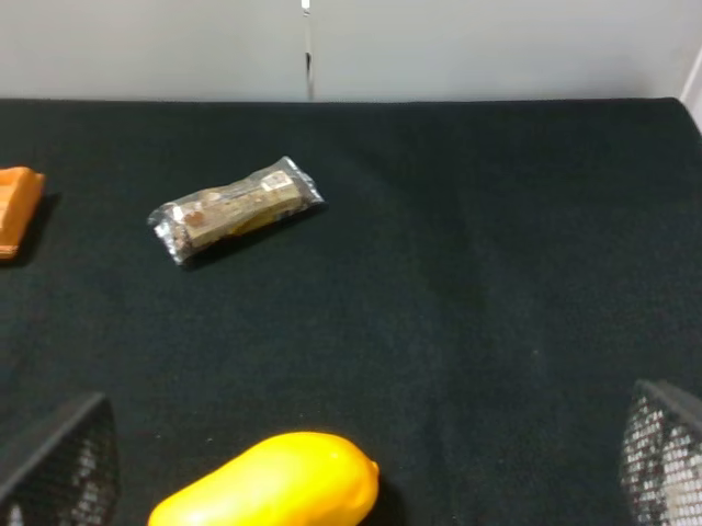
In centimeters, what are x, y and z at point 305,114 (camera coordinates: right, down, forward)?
(-4.3, -15.2, 65.6)

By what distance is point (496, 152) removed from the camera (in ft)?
2.012

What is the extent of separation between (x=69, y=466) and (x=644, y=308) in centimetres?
47.1

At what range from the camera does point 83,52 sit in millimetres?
659

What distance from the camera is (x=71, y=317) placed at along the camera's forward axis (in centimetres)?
48.2

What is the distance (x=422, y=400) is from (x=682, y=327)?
199 mm

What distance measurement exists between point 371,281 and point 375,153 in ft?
0.517

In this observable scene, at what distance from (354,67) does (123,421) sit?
0.422 metres

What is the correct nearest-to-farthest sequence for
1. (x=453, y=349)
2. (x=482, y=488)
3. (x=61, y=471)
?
(x=61, y=471)
(x=482, y=488)
(x=453, y=349)

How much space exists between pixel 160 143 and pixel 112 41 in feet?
0.397

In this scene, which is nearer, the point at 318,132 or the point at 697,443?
the point at 697,443

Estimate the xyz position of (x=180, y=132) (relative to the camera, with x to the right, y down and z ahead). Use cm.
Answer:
(-16.1, -13.0, 63.6)

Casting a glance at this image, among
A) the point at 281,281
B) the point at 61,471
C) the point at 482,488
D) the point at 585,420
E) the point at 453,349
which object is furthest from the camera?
the point at 281,281

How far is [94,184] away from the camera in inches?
22.95

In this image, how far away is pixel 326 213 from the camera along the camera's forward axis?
1.828ft

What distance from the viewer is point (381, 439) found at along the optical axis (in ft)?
1.366

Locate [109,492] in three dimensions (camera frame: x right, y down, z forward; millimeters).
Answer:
(-37, 35, 103)

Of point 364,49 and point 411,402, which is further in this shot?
point 364,49

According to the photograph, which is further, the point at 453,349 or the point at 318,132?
the point at 318,132

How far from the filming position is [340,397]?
43.7 cm

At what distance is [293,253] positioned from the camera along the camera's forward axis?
1.726ft

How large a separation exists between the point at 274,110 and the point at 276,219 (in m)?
0.165

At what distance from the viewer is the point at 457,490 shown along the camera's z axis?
1.295 ft
